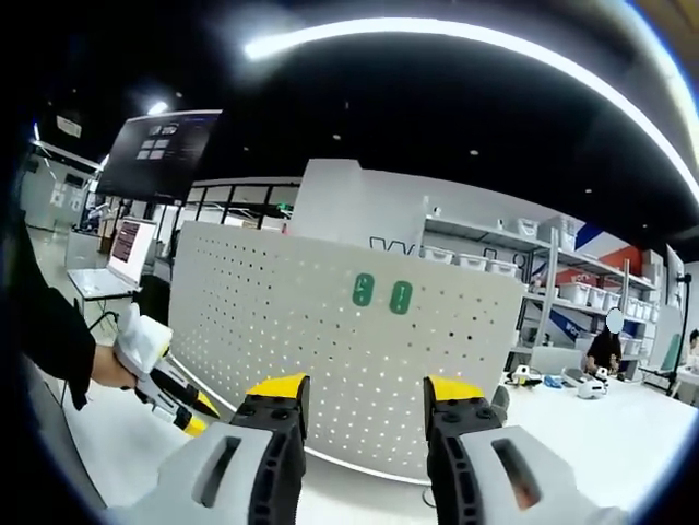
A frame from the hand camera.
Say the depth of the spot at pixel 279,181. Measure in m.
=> 3.89
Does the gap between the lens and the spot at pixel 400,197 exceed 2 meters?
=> yes
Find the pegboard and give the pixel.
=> 328,350
